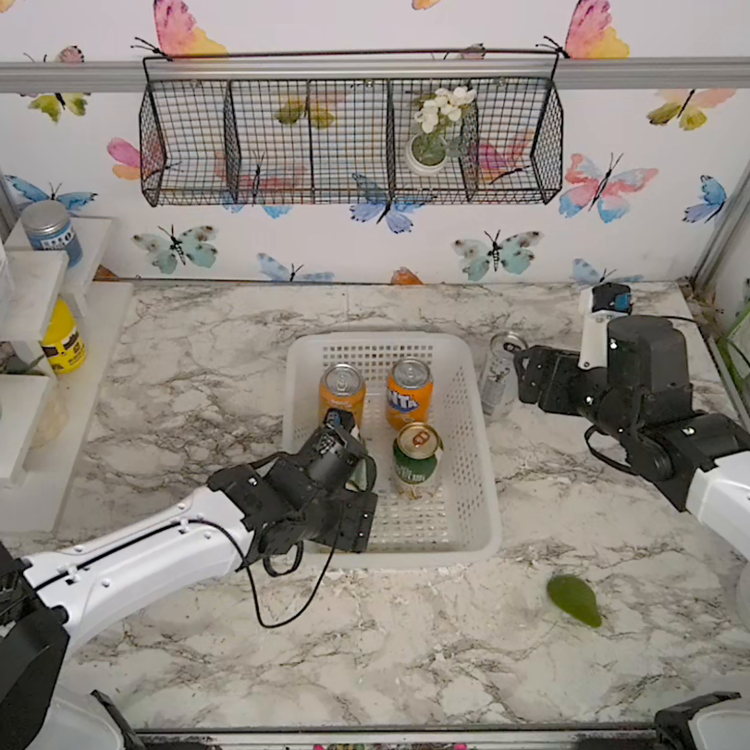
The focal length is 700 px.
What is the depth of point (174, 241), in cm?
120.3
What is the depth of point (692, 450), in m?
0.58
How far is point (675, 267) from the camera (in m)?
1.23
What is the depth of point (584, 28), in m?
0.94
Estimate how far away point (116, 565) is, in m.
0.49
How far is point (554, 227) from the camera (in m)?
1.16
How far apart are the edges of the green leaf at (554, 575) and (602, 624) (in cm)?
7.6
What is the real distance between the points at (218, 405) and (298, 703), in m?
0.44
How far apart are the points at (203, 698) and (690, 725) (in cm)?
51.5
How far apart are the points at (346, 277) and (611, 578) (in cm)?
64.0
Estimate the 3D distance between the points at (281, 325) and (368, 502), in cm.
46.5
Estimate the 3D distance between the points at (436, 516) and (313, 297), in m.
0.46
